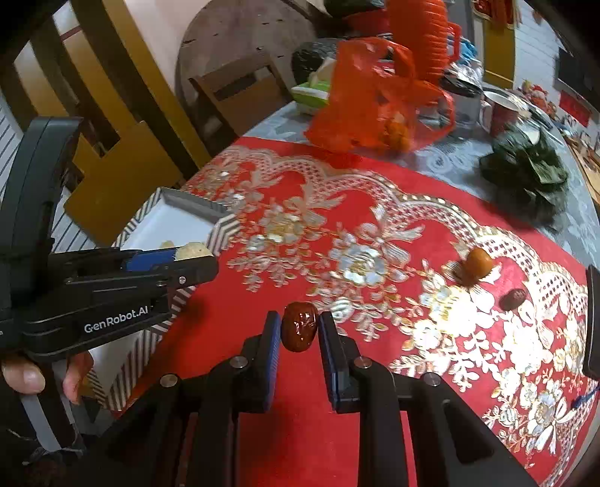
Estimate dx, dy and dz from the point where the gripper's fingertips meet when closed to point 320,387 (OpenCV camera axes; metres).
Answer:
(0.020, 0.077, 0.049)

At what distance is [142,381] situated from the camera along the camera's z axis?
0.214 metres

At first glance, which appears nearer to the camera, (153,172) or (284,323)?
(284,323)

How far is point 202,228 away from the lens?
0.321 m

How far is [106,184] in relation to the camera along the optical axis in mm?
521

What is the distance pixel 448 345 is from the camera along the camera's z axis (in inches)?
6.45

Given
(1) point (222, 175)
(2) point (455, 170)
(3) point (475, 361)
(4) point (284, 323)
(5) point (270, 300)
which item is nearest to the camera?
(4) point (284, 323)

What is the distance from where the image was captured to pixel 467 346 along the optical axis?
6.17 inches

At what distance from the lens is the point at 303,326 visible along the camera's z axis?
114 millimetres

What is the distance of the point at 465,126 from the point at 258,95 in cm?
78.3

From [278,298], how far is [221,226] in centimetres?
11.3

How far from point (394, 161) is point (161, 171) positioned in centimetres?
71.7

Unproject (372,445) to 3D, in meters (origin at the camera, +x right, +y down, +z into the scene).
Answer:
(0.019, 0.048, 0.042)

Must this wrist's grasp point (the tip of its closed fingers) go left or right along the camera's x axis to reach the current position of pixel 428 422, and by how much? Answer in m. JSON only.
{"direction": "right", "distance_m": 0.039}

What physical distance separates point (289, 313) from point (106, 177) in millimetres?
773

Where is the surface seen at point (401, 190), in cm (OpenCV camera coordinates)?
(13.7, -8.9, 26.8)

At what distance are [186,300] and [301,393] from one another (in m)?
0.175

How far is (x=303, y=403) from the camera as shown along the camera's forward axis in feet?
0.569

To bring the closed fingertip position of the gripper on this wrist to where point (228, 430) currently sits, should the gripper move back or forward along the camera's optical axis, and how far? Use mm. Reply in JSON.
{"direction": "back", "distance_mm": 82}

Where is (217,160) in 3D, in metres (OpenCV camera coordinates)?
(-0.163, -0.203, 0.429)

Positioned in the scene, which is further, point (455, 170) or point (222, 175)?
point (222, 175)

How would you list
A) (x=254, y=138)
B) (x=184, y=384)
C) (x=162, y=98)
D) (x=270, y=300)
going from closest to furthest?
1. (x=184, y=384)
2. (x=270, y=300)
3. (x=254, y=138)
4. (x=162, y=98)

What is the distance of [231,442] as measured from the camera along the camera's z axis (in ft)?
0.145

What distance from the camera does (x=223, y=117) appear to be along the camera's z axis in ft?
2.258

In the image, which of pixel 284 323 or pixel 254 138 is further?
pixel 254 138

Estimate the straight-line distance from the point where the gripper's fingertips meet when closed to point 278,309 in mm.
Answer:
102

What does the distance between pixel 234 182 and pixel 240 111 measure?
56.9 cm
